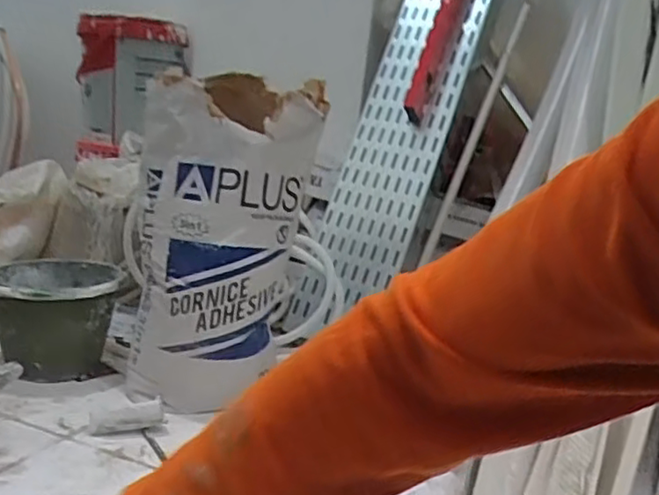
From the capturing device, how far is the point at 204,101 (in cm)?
92.0

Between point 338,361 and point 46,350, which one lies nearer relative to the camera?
point 338,361

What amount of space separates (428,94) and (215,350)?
75.0 centimetres

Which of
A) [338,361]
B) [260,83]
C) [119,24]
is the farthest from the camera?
[119,24]

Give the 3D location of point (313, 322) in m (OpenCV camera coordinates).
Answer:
(-0.031, 0.148, 1.267)

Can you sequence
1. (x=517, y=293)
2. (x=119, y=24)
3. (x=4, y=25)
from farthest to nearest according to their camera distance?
(x=4, y=25) → (x=119, y=24) → (x=517, y=293)

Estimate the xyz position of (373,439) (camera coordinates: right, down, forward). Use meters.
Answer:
(0.025, 0.109, 0.366)

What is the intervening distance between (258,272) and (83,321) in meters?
0.32

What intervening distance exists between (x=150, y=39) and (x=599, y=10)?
98.2 cm

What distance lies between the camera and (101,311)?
3.420 feet

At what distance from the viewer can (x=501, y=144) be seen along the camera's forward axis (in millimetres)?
1500

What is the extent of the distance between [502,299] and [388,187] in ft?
3.38

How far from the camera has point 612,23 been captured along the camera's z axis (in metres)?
1.11

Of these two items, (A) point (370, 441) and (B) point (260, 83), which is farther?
(B) point (260, 83)

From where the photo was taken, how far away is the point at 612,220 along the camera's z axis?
0.861 feet

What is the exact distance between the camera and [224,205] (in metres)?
0.93

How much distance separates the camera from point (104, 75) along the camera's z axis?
164.3cm

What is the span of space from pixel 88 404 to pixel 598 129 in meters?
0.92

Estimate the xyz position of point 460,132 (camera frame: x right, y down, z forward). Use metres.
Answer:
(0.279, -0.245, 1.384)

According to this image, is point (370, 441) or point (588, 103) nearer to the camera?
point (370, 441)

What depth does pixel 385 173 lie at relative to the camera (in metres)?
1.33

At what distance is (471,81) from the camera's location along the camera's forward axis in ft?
4.59

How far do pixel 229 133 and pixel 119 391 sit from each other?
0.46m
